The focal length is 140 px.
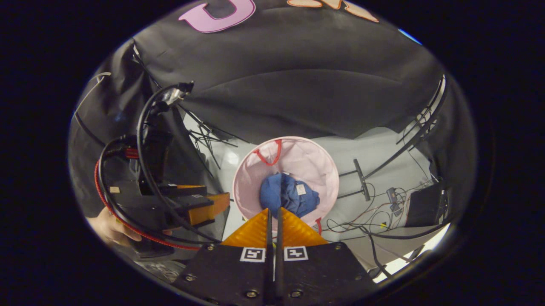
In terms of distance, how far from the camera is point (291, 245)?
78mm

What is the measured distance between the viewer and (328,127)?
793 mm

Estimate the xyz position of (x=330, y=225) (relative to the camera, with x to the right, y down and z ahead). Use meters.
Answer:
(0.430, 0.596, 0.831)

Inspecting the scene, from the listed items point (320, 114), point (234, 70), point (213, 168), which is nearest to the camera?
point (234, 70)

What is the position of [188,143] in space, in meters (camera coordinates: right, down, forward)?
(-0.585, -0.099, 0.799)

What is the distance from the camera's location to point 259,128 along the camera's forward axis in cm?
88.6

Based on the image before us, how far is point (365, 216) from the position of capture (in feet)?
2.519

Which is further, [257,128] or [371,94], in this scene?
[257,128]

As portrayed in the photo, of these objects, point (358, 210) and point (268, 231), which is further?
point (358, 210)

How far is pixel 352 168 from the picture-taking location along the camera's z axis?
922 mm

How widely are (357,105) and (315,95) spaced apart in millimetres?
232

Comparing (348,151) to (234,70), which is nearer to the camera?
(234,70)

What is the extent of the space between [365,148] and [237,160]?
111.1 centimetres

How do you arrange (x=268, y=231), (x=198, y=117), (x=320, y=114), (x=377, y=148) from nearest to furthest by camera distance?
(x=268, y=231) → (x=320, y=114) → (x=198, y=117) → (x=377, y=148)

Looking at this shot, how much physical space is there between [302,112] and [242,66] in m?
0.409

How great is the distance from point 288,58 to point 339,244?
564 millimetres

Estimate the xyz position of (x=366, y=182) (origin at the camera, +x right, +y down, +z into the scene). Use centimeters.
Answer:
(72.2, 23.3, 85.1)

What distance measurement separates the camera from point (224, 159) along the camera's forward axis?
1.208 m

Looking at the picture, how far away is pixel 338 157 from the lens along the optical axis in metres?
0.967

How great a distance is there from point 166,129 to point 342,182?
4.069 feet

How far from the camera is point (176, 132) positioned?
2.163ft

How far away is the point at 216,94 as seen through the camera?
1.848ft

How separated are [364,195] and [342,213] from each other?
232 millimetres
